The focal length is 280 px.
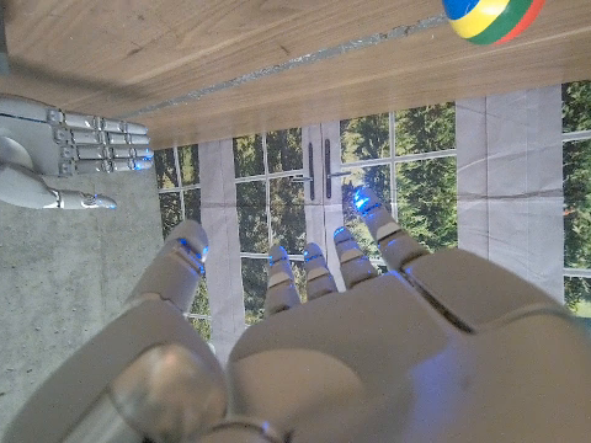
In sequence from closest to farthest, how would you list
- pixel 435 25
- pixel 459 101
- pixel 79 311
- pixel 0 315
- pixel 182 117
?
pixel 435 25 < pixel 459 101 < pixel 182 117 < pixel 0 315 < pixel 79 311

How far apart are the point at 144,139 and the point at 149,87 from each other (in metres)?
0.077

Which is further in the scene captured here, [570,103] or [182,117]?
[182,117]

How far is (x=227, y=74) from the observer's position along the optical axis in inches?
15.61

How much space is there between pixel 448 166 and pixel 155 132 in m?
0.683

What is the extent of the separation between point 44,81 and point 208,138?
14.37 inches

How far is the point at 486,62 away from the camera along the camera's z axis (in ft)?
1.144

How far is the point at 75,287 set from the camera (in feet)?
2.679

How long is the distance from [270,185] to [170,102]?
0.944 ft

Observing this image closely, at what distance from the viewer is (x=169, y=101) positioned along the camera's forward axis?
50.4cm

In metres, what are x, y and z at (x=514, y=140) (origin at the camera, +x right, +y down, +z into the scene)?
(0.367, -0.124, 0.441)

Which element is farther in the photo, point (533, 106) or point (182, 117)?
point (182, 117)

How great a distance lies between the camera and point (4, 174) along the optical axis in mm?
336

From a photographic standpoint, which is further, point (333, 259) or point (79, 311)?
point (79, 311)

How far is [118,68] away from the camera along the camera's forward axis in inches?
15.17

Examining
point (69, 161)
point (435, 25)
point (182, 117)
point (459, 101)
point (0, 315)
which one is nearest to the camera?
point (435, 25)

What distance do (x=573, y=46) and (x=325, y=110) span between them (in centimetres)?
35.4

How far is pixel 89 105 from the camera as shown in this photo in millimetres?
527

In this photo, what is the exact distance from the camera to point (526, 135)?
1.415ft

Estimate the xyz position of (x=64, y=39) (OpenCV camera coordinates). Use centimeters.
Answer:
(-25.1, -18.2, 32.3)

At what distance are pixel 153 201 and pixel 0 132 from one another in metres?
0.663

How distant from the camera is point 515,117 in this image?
0.439 meters

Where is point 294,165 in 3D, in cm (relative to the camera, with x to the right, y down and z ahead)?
(0.1, -12.5, 67.9)
